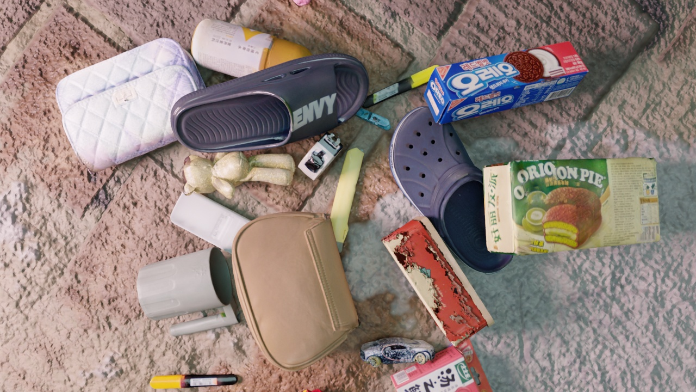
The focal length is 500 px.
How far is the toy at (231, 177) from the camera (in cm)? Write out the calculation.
Edge pixels: (183, 173), (293, 173)
True span ≈ 15.5 cm
Apparent span = 293 - 183 = 110 px
Distance from the camera = focal length · true span / apparent span = 500 · 15.5 / 110 = 70.5 cm
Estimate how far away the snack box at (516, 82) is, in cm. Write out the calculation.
Edge pixels: (425, 101), (586, 65)
True span ≈ 21.8 cm
Apparent span = √((586 - 425)² + (101 - 65)²) = 165 px
Distance from the camera = focal length · true span / apparent span = 500 · 21.8 / 165 = 66.1 cm
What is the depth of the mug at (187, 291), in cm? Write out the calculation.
Edge pixels: (138, 302), (231, 282)
True span ≈ 13.2 cm
Apparent span = √((231 - 138)² + (302 - 282)²) = 95 px
Distance from the camera = focal length · true span / apparent span = 500 · 13.2 / 95 = 69.5 cm
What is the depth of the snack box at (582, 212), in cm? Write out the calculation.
Edge pixels: (484, 209), (658, 202)
True span ≈ 22.6 cm
Apparent span = √((658 - 484)² + (209 - 202)²) = 174 px
Distance from the camera = focal length · true span / apparent span = 500 · 22.6 / 174 = 64.9 cm
